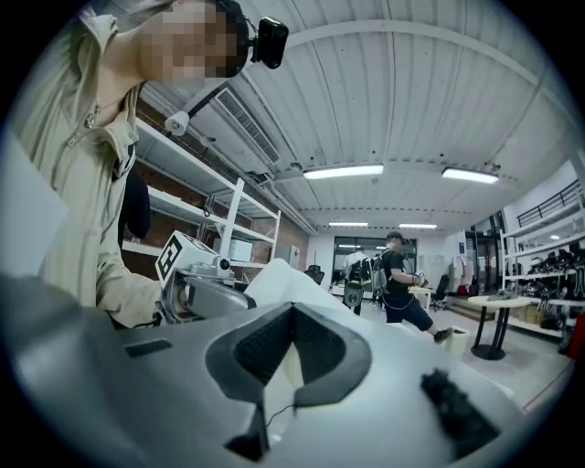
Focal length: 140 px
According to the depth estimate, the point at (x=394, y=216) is 3.3 m from the camera.
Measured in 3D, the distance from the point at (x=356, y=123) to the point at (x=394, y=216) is 2.9 m.
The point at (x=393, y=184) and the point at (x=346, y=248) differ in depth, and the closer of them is the point at (x=393, y=184).
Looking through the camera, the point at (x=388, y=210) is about 3.4 m away.
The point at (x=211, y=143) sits 1.2 m from the camera.
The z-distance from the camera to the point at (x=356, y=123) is 1.4 m.
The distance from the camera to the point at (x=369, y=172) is 1.7 m.
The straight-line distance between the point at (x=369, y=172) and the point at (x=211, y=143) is 2.0 m.
